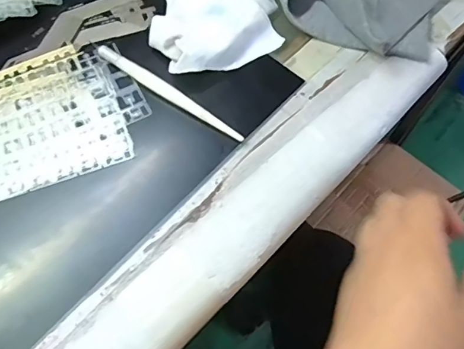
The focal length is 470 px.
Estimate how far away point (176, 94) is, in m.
0.343
